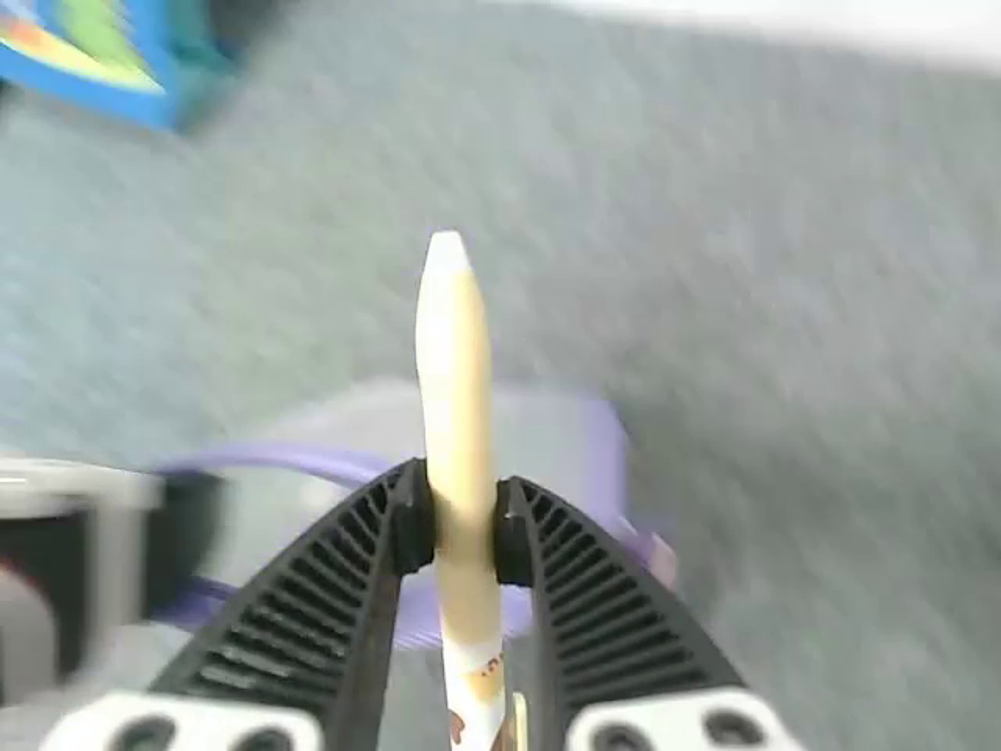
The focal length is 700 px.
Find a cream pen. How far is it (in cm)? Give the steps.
Location: (455, 377)
Edge pixels: (434, 492), (496, 489)
Apparent size = sqrt((496 - 434)**2 + (492 - 489)**2) = 62 px
Actual size ~ 1.1 cm
Distance from the camera = focal length * actual size / apparent size = 700 * 1.1 / 62 = 12.4 cm
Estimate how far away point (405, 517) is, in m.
0.12
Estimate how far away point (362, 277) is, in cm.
44.1
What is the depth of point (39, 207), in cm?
54.6
